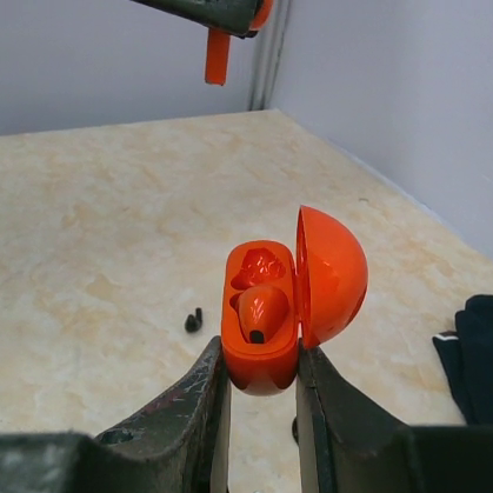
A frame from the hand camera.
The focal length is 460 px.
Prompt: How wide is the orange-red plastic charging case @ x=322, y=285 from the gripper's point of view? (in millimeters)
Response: About 45 mm across.

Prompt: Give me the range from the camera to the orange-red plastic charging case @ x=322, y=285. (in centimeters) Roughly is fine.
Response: About 11 cm.

